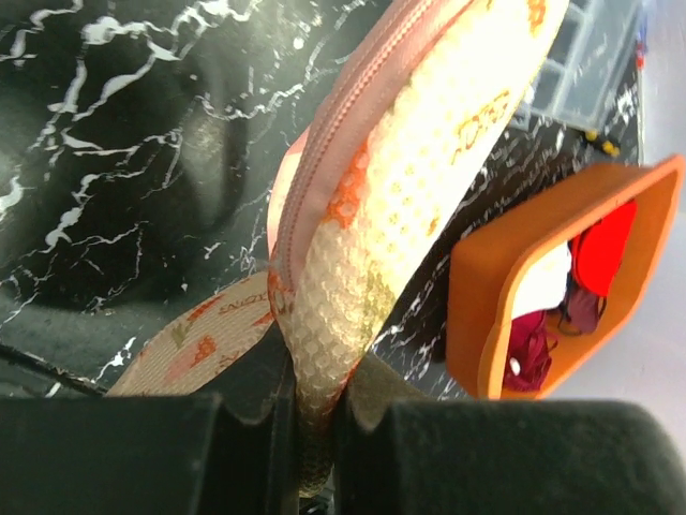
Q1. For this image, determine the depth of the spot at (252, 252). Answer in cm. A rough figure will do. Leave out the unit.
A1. 38

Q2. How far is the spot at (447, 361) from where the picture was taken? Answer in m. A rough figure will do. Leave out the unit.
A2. 0.64

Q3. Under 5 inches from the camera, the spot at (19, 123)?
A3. no

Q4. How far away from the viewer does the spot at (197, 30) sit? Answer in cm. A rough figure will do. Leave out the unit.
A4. 28

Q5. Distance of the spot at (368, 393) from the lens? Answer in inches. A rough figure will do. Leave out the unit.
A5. 3

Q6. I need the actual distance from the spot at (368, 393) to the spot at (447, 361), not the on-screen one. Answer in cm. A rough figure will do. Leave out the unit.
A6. 59

